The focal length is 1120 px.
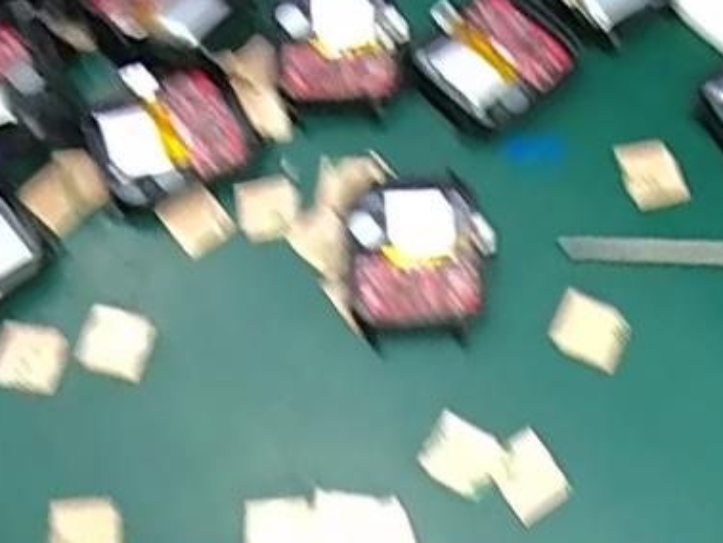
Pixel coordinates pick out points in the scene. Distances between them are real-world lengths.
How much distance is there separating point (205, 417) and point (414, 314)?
0.059 m

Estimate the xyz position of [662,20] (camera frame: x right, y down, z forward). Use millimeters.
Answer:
(91, -76, 329)

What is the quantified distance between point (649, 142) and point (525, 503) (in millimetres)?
110

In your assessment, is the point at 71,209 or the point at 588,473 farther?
the point at 71,209

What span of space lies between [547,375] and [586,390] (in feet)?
0.035

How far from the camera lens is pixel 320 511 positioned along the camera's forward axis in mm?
282

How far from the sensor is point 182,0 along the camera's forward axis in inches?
12.69

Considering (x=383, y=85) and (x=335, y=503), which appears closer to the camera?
(x=335, y=503)

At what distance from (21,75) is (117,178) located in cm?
3.8

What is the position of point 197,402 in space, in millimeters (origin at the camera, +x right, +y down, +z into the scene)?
(-42, 33, 296)

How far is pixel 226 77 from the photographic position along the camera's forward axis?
0.323m

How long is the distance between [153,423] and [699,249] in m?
0.152

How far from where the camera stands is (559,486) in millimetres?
282

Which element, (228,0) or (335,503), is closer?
(335,503)

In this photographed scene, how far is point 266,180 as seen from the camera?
31.7cm

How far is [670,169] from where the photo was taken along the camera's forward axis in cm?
31.5

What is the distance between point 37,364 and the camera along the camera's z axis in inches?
11.85

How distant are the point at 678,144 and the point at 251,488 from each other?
152 millimetres

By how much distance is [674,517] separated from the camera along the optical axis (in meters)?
0.277

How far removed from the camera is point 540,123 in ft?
1.049

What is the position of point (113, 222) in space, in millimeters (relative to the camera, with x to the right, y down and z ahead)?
(-69, -14, 317)
